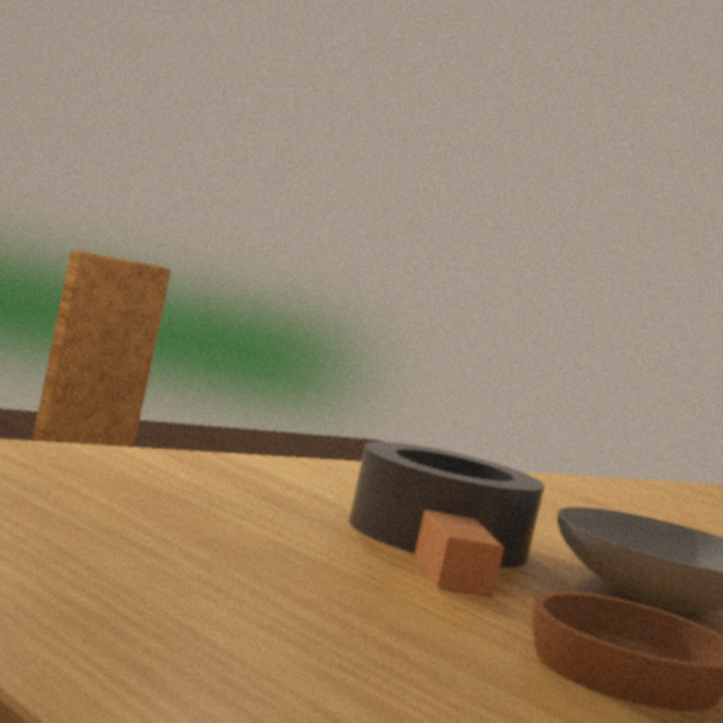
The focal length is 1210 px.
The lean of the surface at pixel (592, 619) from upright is 16°.
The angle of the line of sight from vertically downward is 86°.
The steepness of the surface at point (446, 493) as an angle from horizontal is 90°.
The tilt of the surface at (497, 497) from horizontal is 90°.
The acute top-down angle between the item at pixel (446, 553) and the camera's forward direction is 10°.
